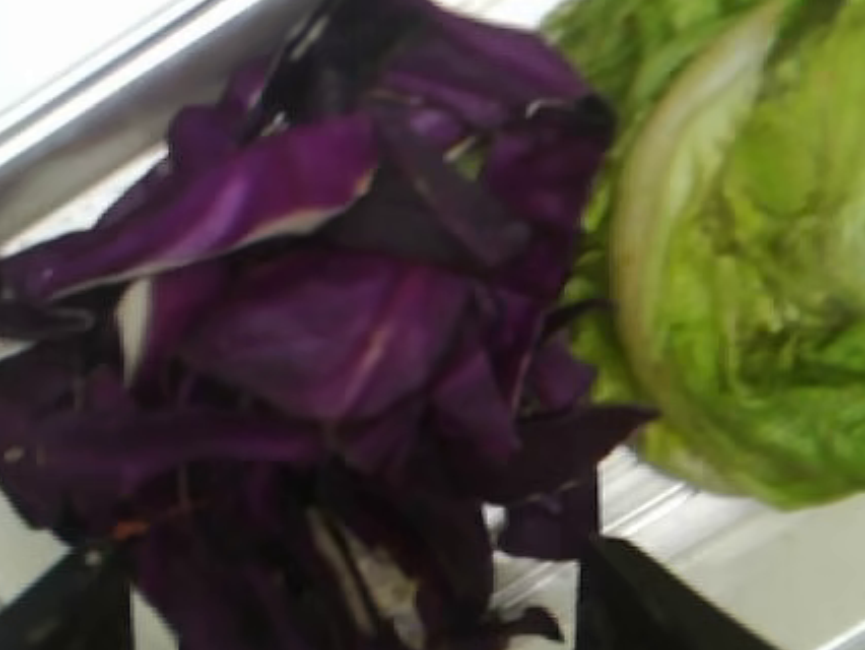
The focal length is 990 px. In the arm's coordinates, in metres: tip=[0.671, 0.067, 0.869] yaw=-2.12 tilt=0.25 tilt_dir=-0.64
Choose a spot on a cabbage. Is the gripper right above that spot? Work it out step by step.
Cabbage: pixel (788, 246)
Where the gripper would land: (344, 511)
Offset right in the picture: about 0.077 m
Offset up in the picture: about 0.044 m
Picture right, in the arm's axes = (cos(yaw), sin(yaw)) = (cos(-2.12), sin(-2.12)) = (-0.522, -0.853)
Picture up, in the arm's axes = (-sin(yaw), cos(yaw)) = (0.853, -0.522)
Move = offset right * picture right + offset up * picture up = 0.077 * (-0.522, -0.853) + 0.044 * (0.853, -0.522) = (-0.003, -0.089) m
Target = tip + move = (0.671, 0.067) + (-0.003, -0.089) = (0.668, -0.022) m
Length of the move = sqrt((-0.003)^2 + (-0.089)^2) = 0.089 m
Lined up (within 0.02 m)? 0.089 >= 0.02, so no
